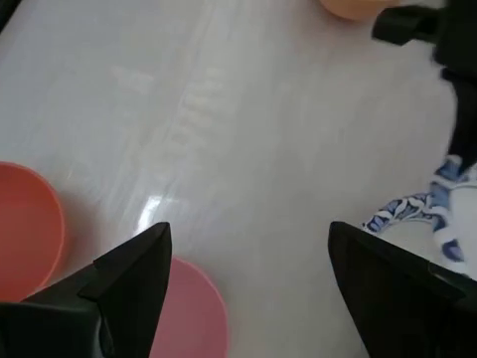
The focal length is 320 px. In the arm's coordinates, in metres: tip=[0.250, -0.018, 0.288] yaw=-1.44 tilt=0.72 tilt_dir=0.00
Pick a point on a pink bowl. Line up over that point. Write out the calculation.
Pink bowl: pixel (197, 308)
Going straight down, the gripper lands at: (205, 283)
Gap right in the image ≈ -0.007 m
Gap up in the image ≈ -0.024 m
Image right, in the arm's axes = (cos(yaw), sin(yaw)) = (cos(-1.44), sin(-1.44)) = (0.130, -0.991)
Image up, in the arm's axes = (-sin(yaw), cos(yaw)) = (0.991, 0.130)
Move = gap right * image right + gap up * image up = -0.007 * (0.130, -0.991) + (-0.024) * (0.991, 0.130) = (-0.025, 0.004) m
Goal = tip + move = (0.250, -0.018) + (-0.025, 0.004) = (0.225, -0.014) m
Distance to move = sqrt((-0.025)^2 + 0.004^2) = 0.025 m
Already lined up (within 0.02 m)? 0.025 >= 0.02, so no
